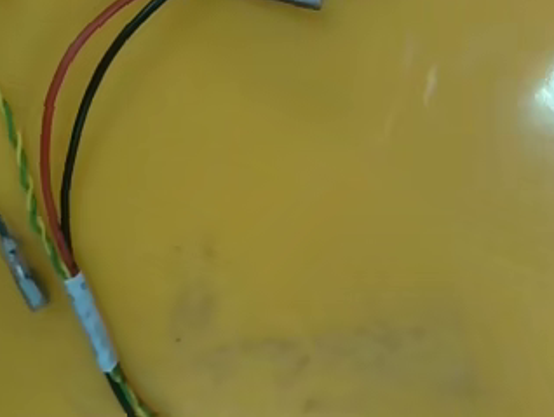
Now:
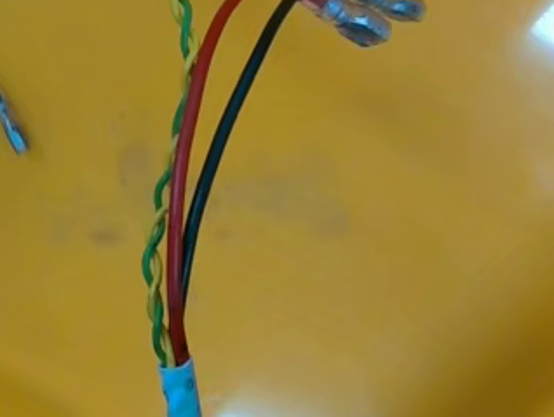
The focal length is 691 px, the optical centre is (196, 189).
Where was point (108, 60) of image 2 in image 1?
[160, 178]
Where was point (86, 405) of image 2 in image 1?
out of view
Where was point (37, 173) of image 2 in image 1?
[58, 333]
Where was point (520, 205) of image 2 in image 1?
out of view
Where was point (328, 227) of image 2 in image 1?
[454, 389]
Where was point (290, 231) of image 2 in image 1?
[403, 396]
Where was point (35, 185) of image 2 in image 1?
[56, 350]
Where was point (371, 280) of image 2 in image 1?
out of view
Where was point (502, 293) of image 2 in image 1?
out of view
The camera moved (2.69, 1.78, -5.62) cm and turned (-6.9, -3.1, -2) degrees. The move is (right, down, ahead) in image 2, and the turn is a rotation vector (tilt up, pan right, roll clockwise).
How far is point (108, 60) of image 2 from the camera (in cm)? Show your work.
Match in image 1: (160, 178)
Lens distortion: small
Without the rotation = (160, 178) rotated by (6.9, 3.1, 2) degrees = (199, 94)
Parallax in x = 199 − 108 = 91 px
Pixels from centre = 199 − 196 = 3 px
Depth = (focal length × move right − pixels from centre × move ahead) ÷ parallax = (691 × 2.69 − 3 × (-5.62)) ÷ 91 = (1858.79 − (-16.86)) ÷ 91 = 1875.65 ÷ 91 = 20.6 cm
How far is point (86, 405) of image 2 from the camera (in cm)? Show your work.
Match in image 1: out of view, so can't triangulate
Depth by eye ≈ 25.1 cm
